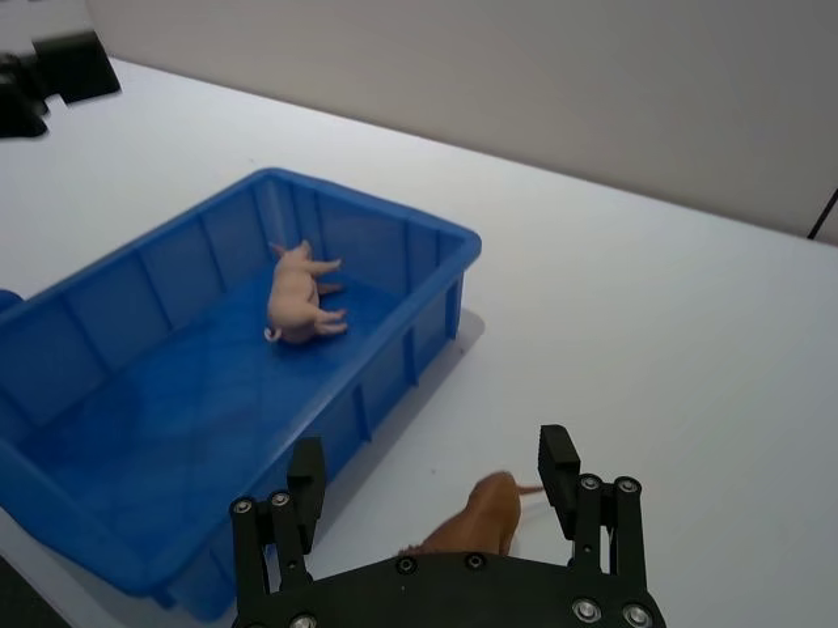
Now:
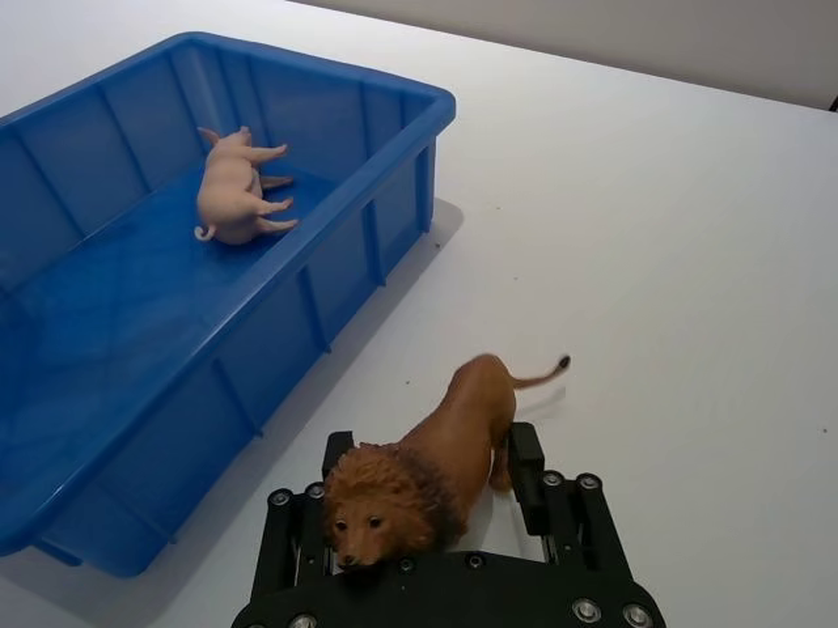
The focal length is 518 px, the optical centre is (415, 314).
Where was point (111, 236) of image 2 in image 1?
[194, 329]
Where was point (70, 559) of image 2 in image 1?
[168, 602]
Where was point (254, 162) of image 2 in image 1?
[313, 274]
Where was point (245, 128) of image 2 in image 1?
[306, 242]
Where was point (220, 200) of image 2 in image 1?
[287, 310]
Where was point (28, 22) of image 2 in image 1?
[126, 132]
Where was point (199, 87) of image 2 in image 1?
[272, 209]
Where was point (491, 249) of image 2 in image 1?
[507, 356]
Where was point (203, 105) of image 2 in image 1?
[274, 222]
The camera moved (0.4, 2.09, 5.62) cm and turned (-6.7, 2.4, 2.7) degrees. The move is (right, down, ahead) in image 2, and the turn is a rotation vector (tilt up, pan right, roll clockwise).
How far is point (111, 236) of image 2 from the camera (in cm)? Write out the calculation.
In image 1: (194, 329)
Lens distortion: small
With the camera's turn undone = (194, 329) rotated by (6.7, -2.4, -2.7) degrees = (167, 279)
Disparity in x = 167 - 111 = 56 px
Pixels from centre = 167 - 415 = -248 px
Depth = (focal length * move right - pixels from centre * move ahead) / disparity = (518 * 0.4 - (-248) * 5.62) / 56 = (207.2 - (-1393.76)) / 56 = 1600.96 / 56 = 28.6 cm
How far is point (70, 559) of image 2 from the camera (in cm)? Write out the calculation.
In image 1: (168, 602)
Lens distortion: small
With the camera's turn undone = (168, 602) rotated by (6.7, -2.4, -2.7) degrees = (168, 543)
Disparity in x = 168 - 70 = 98 px
Pixels from centre = 168 - 415 = -247 px
Depth = (focal length * move right - pixels from centre * move ahead) / disparity = (518 * 0.4 - (-247) * 5.62) / 98 = (207.2 - (-1388.14)) / 98 = 1595.34 / 98 = 16.3 cm
